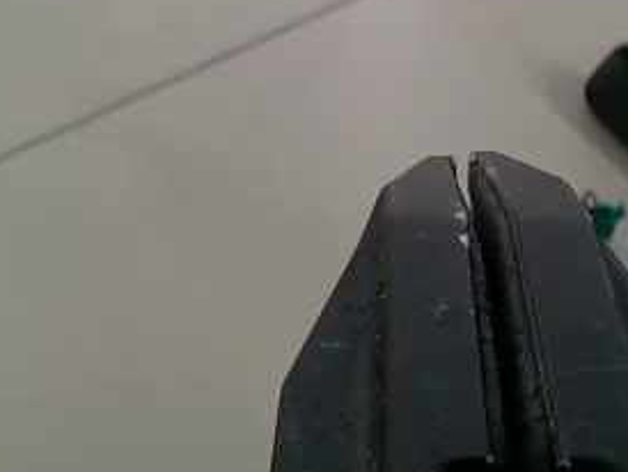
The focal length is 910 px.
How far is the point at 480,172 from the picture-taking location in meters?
0.09

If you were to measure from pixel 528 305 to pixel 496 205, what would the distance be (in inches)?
0.55

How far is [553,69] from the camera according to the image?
0.39 meters

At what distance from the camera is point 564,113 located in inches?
14.73

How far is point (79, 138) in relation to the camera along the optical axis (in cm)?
27.0

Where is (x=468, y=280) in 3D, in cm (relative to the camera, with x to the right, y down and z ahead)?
(1.2, 0.3, 7.1)

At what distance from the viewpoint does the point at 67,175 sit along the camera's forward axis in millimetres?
262

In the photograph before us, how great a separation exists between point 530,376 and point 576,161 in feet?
1.02

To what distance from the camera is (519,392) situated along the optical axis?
64mm

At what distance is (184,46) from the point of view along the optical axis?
1.011 feet

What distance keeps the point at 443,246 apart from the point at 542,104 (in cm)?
31.4

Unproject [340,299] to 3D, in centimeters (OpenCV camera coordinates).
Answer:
(0.2, 0.5, 7.3)

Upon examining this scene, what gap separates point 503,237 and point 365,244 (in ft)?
0.04

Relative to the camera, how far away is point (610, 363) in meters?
0.06

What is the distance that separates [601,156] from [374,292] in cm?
31.8

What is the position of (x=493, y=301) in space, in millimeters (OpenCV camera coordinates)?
(14, 5, 72)

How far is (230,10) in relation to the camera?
327mm
